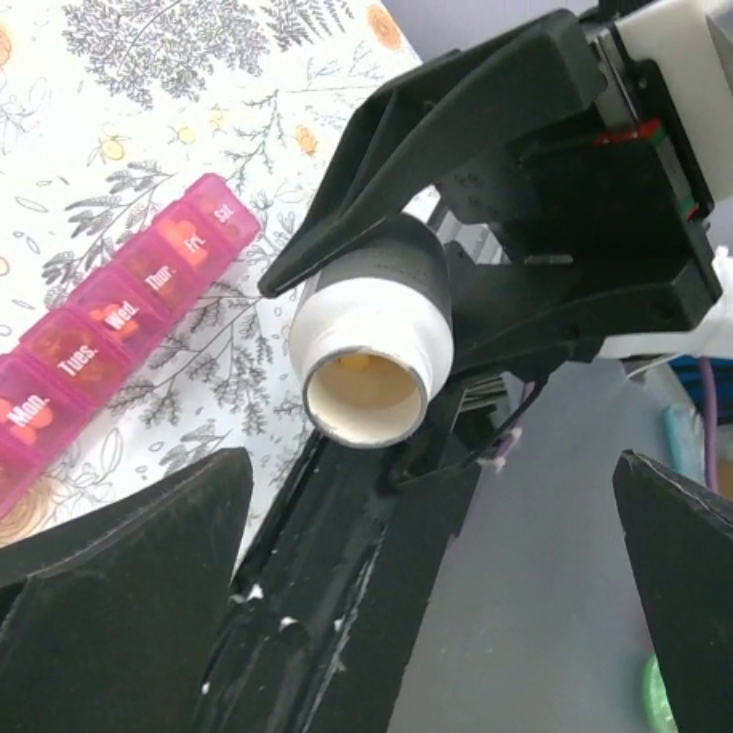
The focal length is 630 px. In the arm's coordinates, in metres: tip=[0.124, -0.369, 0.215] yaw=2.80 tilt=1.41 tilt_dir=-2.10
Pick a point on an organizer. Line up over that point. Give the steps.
Organizer: at (92, 343)
Where the gripper would land: (89, 559)
Offset right in the picture ≈ -0.030 m
Offset up in the picture ≈ 0.081 m
Picture right, in the arm's axes = (cos(yaw), sin(yaw)) = (cos(2.80), sin(2.80)) = (-0.942, 0.335)
Picture up, in the arm's axes = (-sin(yaw), cos(yaw)) = (-0.335, -0.942)
Move = offset right × picture right + offset up × picture up = -0.030 × (-0.942, 0.335) + 0.081 × (-0.335, -0.942) = (0.001, -0.086) m
Target = tip + move = (0.124, -0.369) + (0.001, -0.086) = (0.125, -0.455) m
Distance to move = √(0.001² + (-0.086)²) = 0.086 m
Lined up before the move (within 0.02 m)? 0.086 ≥ 0.02, so no
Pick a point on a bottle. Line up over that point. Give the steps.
Bottle: at (364, 360)
Where the gripper would land: (89, 559)
Offset right in the picture ≈ 0.000 m
Offset up in the picture ≈ 0.037 m
Picture right, in the arm's axes = (cos(yaw), sin(yaw)) = (cos(2.80), sin(2.80)) = (-0.942, 0.335)
Picture up, in the arm's axes = (-sin(yaw), cos(yaw)) = (-0.335, -0.942)
Move = offset right × picture right + offset up × picture up = 0.000 × (-0.942, 0.335) + 0.037 × (-0.335, -0.942) = (-0.012, -0.035) m
Target = tip + move = (0.124, -0.369) + (-0.012, -0.035) = (0.112, -0.404) m
Distance to move = √((-0.012)² + (-0.035)²) = 0.037 m
Lined up before the move (within 0.02 m)? 0.037 ≥ 0.02, so no
